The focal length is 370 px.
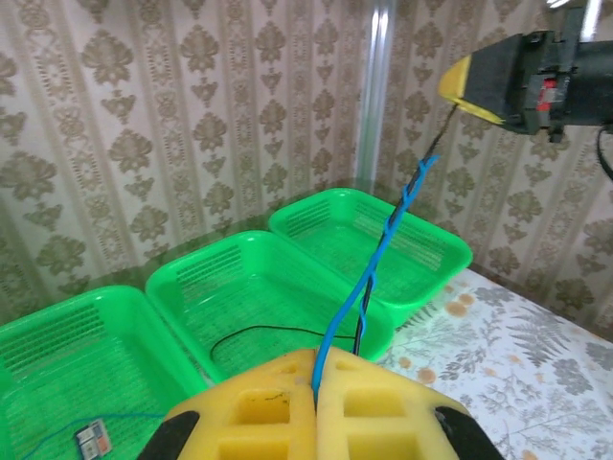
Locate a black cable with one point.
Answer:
[439, 134]

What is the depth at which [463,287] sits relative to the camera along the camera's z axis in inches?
30.24

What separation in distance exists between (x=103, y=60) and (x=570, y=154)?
76.2 centimetres

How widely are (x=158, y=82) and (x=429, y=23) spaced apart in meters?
0.542

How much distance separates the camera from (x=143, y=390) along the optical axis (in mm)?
556

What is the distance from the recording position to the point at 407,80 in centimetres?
83.2

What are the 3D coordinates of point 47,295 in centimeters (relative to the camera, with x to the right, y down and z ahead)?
(-41.9, 10.4, 59.0)

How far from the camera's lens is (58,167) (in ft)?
1.731

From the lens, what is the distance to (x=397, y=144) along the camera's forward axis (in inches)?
36.06

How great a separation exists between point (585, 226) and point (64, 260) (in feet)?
2.940

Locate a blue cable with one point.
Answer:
(358, 290)

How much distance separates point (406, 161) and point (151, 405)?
73.5 cm

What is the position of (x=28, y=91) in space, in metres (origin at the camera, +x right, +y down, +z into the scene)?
(-0.358, -0.177, 0.469)

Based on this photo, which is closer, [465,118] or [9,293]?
[9,293]

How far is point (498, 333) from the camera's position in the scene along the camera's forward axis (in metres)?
0.666

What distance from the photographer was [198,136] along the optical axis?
0.656 metres

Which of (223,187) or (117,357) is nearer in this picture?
(117,357)

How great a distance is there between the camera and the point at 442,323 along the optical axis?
2.249ft

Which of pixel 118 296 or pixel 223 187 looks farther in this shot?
pixel 223 187
